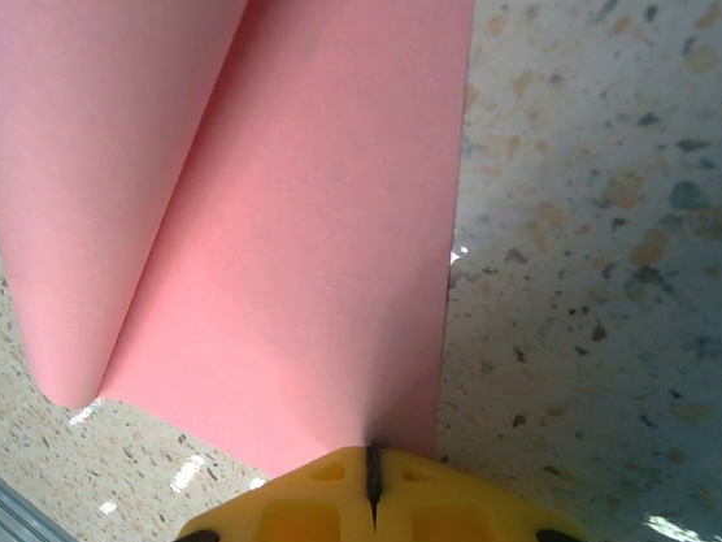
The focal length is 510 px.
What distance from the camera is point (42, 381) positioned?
4.70 inches

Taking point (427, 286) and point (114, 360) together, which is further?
point (114, 360)

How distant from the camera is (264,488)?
0.074 m

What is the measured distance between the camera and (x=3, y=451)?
22.0 centimetres

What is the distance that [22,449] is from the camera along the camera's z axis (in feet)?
0.668

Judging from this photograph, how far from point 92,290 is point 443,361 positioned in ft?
0.207

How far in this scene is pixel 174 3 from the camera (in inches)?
2.22

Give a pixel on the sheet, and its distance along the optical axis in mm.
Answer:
(329, 229), 74 mm

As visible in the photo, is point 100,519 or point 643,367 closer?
point 643,367

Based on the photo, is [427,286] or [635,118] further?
[427,286]

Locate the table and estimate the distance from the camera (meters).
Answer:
[601,229], 0.056 meters

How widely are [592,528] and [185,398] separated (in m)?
0.088

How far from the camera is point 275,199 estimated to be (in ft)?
0.252

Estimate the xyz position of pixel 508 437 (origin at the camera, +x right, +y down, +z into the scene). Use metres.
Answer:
(0.022, 0.025, 0.074)

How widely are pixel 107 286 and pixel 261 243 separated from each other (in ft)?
0.105

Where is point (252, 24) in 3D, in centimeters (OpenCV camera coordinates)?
(-1.4, -3.2, 6.7)

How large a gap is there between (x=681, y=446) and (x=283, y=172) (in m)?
0.063

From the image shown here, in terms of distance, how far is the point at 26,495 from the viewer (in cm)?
23.1

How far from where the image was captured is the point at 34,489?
21.9 centimetres
